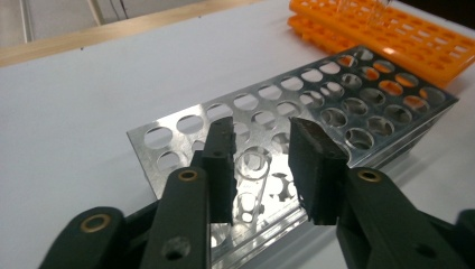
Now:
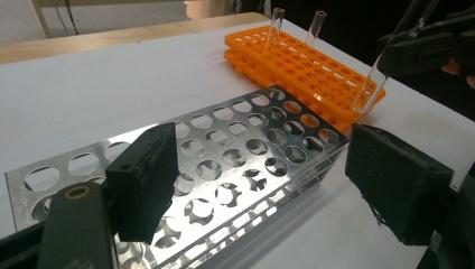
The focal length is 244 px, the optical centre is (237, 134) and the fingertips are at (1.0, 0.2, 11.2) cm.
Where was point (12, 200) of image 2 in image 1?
[139, 155]
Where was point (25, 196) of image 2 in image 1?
[148, 152]
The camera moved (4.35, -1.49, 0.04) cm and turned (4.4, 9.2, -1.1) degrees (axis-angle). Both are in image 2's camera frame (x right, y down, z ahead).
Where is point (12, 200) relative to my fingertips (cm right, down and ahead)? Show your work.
Match in image 1: (139, 155)
Lens distortion: small
Without the rotation = (139, 155) rotated by (-4.4, -9.2, 1.1) degrees = (88, 174)
Disparity in x = 88 − 12 = 76 px
Pixels from centre = 88 − 237 = -149 px
Depth = (focal length × move right − pixels from centre × move ahead) / disparity = (244 × 4.35 − (-149) × 0.04) / 76 = (1061.4 − (-5.96)) / 76 = 1067.36 / 76 = 14.0 cm
Right of the camera = (x − centre x) × depth / focal length = (12 − 237) × 14.0 / 244 = -12.9 cm
Down from the camera = (y − centre y) × depth / focal length = (200 − 134) × 14.0 / 244 = 3.8 cm
Offset = (right, down, depth) − fingertips = (-12.9, 3.8, 14.0) − (1.0, 0.2, 11.2) = (-13.9, 3.6, 2.8) cm
Between the fingers? no
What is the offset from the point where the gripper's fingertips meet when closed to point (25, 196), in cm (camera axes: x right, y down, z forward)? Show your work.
Match in image 1: (148, 152)
Lens distortion: small
Without the rotation = (148, 152) rotated by (-4.4, -9.2, 1.1) degrees = (99, 171)
Disparity in x = 99 − 25 = 74 px
Pixels from centre = 99 − 237 = -138 px
Depth = (focal length × move right − pixels from centre × move ahead) / disparity = (244 × 4.35 − (-138) × 0.04) / 74 = (1061.4 − (-5.52)) / 74 = 1066.92 / 74 = 14.4 cm
Right of the camera ≈ -12.7 cm
Down from the camera ≈ 3.7 cm
Offset = (right, down, depth) − fingertips = (-12.7, 3.7, 14.4) − (1.0, 0.2, 11.2) = (-13.7, 3.5, 3.2) cm
Between the fingers? no
